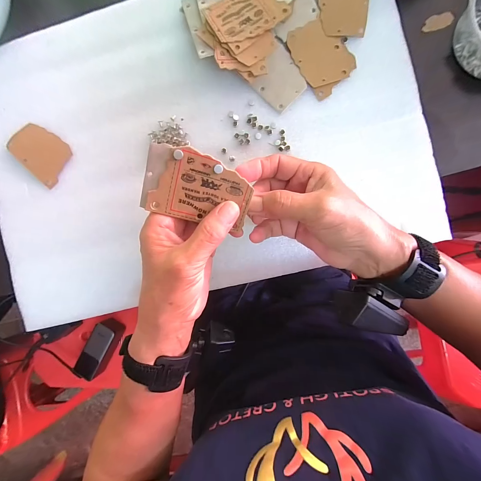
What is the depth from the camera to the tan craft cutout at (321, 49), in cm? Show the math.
Opposite edges: (304, 25), (338, 82)
True size parallel to the image plane: about 7.4 cm
Size in the image = sqrt((338 - 304)^2 + (82 - 25)^2) = 66 px
Focal length: about 230 px
Distance = focal length * true size / size in the image = 230 * 7.4 / 66 = 25.8 cm
